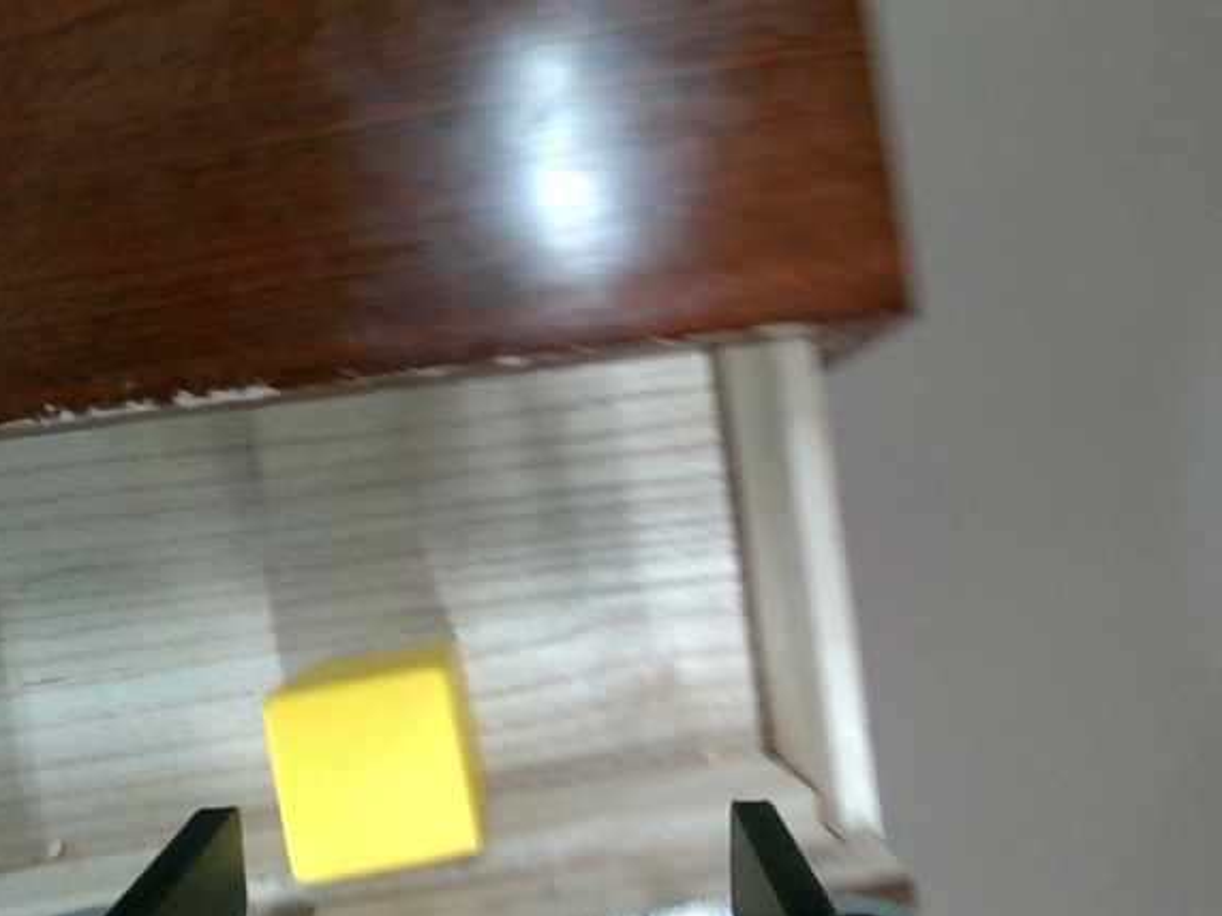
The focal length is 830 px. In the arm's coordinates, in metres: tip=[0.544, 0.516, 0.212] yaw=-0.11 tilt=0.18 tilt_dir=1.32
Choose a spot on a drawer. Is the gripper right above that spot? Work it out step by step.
Drawer: at (82, 604)
Going straight down, the gripper lands at: (498, 726)
Offset right in the picture ≈ -0.129 m
Offset up in the picture ≈ 0.040 m
Picture right, in the arm's axes = (cos(yaw), sin(yaw)) = (cos(-0.11), sin(-0.11)) = (0.994, -0.110)
Picture up, in the arm's axes = (-sin(yaw), cos(yaw)) = (0.110, 0.994)
Move = offset right × picture right + offset up × picture up = -0.129 × (0.994, -0.110) + 0.040 × (0.110, 0.994) = (-0.124, 0.054) m
Target = tip + move = (0.544, 0.516) + (-0.124, 0.054) = (0.420, 0.570) m
Distance to move = √((-0.124)² + 0.054²) = 0.135 m
Lined up (within 0.02 m)? 0.135 ≥ 0.02, so no
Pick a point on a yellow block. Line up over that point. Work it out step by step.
Yellow block: at (369, 733)
Going straight down, the gripper lands at: (498, 726)
Offset right in the picture ≈ -0.031 m
Offset up in the picture ≈ 0.009 m
Picture right, in the arm's axes = (cos(yaw), sin(yaw)) = (cos(-0.11), sin(-0.11)) = (0.994, -0.110)
Picture up, in the arm's axes = (-sin(yaw), cos(yaw)) = (0.110, 0.994)
Move = offset right × picture right + offset up × picture up = -0.031 × (0.994, -0.110) + 0.009 × (0.110, 0.994) = (-0.030, 0.012) m
Target = tip + move = (0.544, 0.516) + (-0.030, 0.012) = (0.514, 0.528) m
Distance to move = √((-0.030)² + 0.012²) = 0.032 m
Lined up before moving (within 0.02 m)? 0.032 ≥ 0.02, so no
